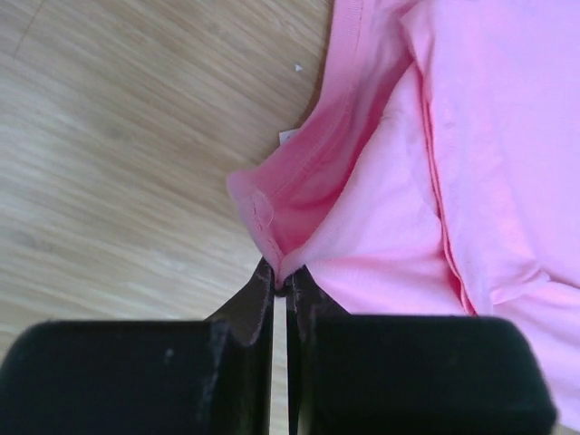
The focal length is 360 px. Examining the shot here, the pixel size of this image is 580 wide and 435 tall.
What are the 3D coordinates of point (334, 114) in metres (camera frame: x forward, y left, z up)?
(0.196, -0.024, 0.058)

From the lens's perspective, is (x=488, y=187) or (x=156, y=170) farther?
(x=488, y=187)

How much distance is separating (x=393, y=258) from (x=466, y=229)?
0.176 ft

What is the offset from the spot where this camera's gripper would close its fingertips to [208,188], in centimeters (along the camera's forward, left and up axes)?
(4.5, 4.1, 3.5)

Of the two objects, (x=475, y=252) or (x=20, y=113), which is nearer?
(x=20, y=113)

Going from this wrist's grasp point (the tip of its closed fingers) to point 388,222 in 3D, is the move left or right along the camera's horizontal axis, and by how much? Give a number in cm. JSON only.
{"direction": "right", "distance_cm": 6.1}

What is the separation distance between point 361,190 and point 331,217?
0.02m

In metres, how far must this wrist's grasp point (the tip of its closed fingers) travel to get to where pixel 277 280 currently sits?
0.02

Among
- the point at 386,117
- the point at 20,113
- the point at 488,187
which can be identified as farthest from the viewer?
the point at 488,187

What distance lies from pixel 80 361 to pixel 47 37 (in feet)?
0.58

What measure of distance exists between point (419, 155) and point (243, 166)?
103mm

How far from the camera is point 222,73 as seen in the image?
18.0 centimetres

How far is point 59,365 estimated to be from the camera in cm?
3.1

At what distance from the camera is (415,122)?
0.20 metres

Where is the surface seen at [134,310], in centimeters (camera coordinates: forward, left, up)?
(20.2, 8.9, -5.2)

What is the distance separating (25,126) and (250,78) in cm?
10.8

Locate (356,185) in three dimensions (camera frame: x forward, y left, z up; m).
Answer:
(0.196, -0.036, 0.019)

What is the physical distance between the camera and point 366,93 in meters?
0.20

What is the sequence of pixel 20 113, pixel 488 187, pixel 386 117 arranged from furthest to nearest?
pixel 488 187
pixel 386 117
pixel 20 113

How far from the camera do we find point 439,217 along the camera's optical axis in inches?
8.76

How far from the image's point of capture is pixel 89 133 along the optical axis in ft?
0.56

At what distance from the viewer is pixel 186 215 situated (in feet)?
0.64

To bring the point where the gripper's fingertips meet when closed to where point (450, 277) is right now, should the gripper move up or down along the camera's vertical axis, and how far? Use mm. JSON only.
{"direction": "down", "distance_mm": 20}

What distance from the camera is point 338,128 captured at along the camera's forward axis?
0.20m

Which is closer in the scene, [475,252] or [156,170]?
[156,170]

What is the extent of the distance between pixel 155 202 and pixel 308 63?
11.0 cm

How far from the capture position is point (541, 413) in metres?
0.03
